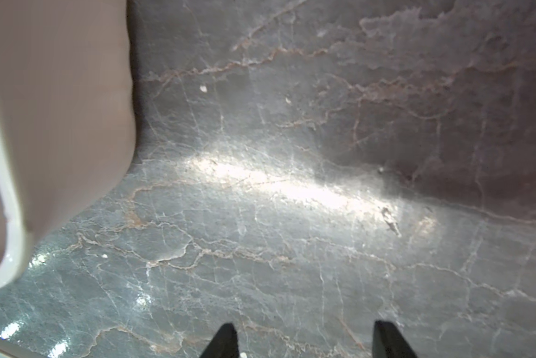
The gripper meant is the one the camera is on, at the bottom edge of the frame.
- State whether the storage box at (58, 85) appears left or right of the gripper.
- For alignment with the storage box at (58, 85), the direction of travel is left.
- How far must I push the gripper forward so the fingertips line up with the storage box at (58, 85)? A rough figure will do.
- The remaining forward travel before the fingers are even with the storage box at (58, 85) is 4 centimeters.
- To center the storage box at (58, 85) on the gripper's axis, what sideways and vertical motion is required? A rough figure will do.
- Aligning the claw with the storage box at (58, 85) in the gripper frame takes 8 centimeters to the left and 6 centimeters up.
